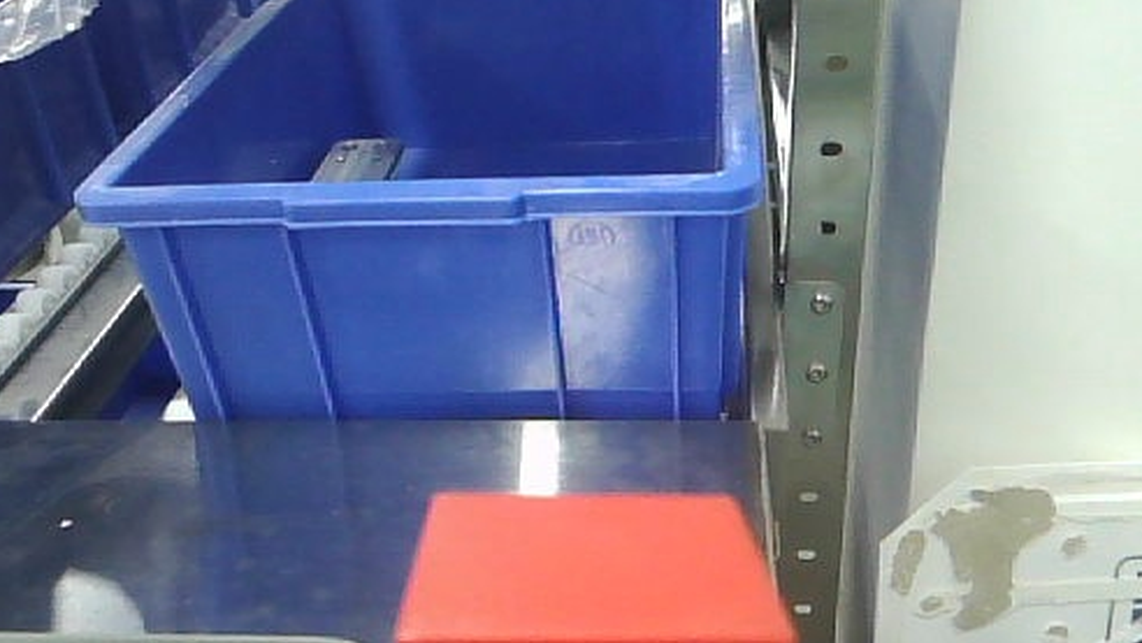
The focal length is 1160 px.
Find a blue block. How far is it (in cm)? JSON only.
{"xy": [546, 258], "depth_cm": 57.9}
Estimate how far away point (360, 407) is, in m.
0.656
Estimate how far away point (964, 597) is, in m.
0.904
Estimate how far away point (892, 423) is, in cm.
89.8
